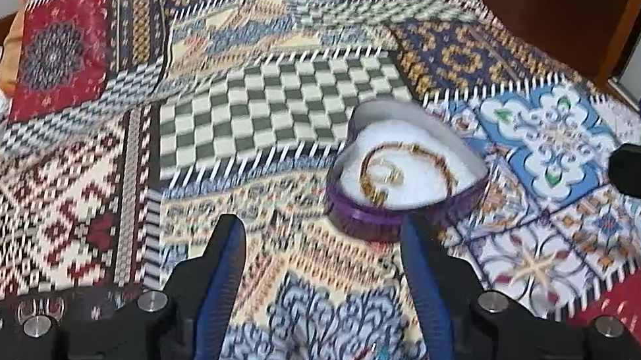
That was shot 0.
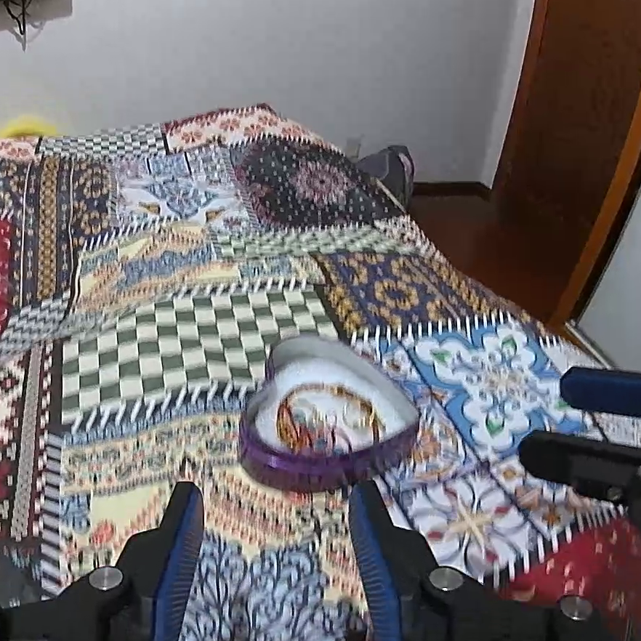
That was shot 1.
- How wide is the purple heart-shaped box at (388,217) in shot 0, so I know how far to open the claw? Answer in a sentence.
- I'd estimate 88 mm.
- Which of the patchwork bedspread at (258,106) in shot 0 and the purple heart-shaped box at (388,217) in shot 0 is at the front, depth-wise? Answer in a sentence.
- The purple heart-shaped box is closest.
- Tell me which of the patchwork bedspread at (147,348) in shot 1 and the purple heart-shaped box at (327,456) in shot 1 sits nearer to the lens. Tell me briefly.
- The purple heart-shaped box, it seems.
